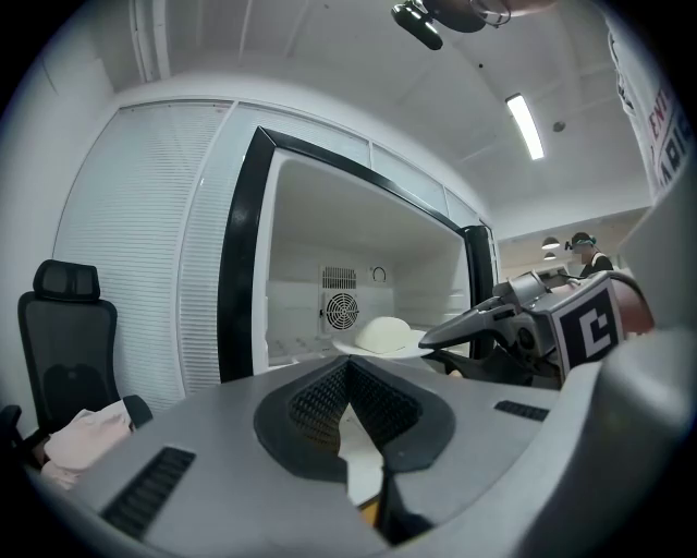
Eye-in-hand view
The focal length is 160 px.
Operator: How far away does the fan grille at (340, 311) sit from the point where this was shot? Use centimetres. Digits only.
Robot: 34.6
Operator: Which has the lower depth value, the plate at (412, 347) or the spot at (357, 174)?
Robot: spot at (357, 174)
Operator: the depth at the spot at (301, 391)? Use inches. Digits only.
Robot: 2.5
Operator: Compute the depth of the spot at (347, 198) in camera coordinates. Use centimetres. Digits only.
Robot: 17.3
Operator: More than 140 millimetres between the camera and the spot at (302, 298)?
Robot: Yes.
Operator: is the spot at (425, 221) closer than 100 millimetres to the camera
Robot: No.
